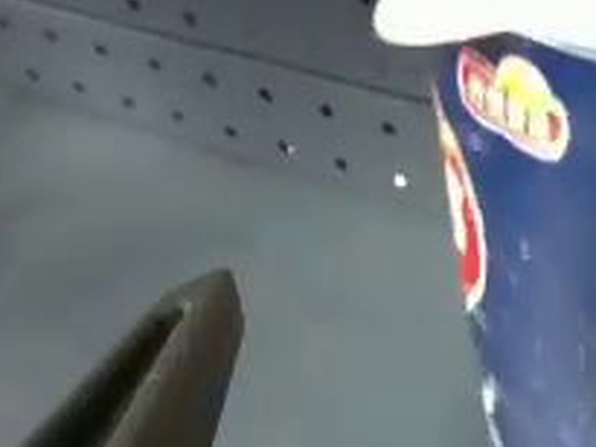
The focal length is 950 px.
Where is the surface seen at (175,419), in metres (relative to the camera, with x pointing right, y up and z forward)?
(-0.013, -0.021, 0.107)

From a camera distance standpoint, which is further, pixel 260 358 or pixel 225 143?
pixel 225 143

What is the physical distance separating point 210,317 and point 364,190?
228mm

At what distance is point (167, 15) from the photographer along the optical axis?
0.348m

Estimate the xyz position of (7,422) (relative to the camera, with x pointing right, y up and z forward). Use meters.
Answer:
(-0.085, -0.061, 0.313)

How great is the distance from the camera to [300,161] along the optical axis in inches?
13.93

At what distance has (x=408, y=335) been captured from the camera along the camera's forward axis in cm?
30.5

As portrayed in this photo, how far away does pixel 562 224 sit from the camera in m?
0.092

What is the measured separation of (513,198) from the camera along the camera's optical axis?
0.312 feet

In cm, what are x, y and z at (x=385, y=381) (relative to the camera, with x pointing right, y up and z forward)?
(2.7, -4.9, 29.4)

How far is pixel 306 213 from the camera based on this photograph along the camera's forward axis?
1.157ft

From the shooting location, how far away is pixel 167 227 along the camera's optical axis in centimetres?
36.3

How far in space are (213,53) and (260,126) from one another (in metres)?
0.029

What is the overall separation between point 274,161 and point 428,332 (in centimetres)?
9.5

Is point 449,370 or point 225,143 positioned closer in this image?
point 449,370

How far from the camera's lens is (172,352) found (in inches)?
4.27

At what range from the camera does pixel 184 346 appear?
0.361ft

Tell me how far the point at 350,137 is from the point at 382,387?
0.087m

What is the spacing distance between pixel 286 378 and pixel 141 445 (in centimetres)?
20.9

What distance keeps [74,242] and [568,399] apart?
0.278 meters
